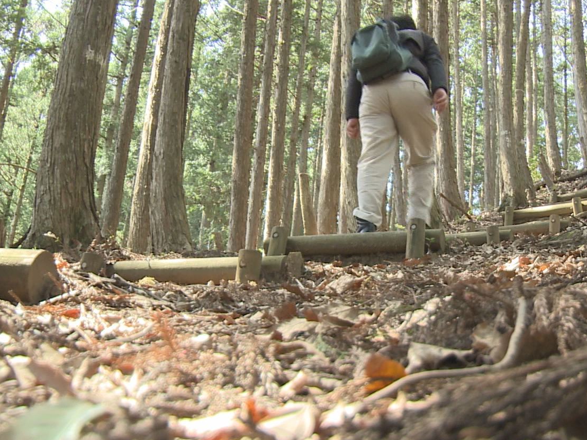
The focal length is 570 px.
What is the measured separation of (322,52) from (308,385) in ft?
66.0

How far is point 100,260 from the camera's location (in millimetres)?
3390

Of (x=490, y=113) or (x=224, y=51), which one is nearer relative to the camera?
(x=490, y=113)

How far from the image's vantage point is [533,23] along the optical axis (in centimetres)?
2887

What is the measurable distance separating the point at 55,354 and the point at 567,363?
56.3 inches

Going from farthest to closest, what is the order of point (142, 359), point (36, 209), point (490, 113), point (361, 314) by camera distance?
point (490, 113) → point (36, 209) → point (361, 314) → point (142, 359)

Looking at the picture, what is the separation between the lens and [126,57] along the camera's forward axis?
21315mm

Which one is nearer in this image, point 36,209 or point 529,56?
point 36,209

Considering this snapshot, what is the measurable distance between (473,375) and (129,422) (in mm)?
710

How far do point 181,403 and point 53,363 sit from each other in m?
0.54

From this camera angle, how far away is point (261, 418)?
1163 millimetres

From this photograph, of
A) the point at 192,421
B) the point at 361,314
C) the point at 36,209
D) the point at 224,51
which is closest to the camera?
the point at 192,421

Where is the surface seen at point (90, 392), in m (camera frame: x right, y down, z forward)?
(-0.48, 0.41, 1.35)

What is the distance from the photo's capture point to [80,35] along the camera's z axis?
17.2ft

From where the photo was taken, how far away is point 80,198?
16.2 feet

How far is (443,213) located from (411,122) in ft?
18.7

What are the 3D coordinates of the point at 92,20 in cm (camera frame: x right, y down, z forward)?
(-187, -186, 532)

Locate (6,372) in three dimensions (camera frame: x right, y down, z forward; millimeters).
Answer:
(-736, 392, 1466)

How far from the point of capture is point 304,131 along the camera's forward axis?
71.0ft

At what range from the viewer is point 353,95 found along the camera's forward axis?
5.07 metres

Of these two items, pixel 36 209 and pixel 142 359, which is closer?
pixel 142 359

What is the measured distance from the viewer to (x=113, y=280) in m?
3.21

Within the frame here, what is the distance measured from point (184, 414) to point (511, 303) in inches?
38.5
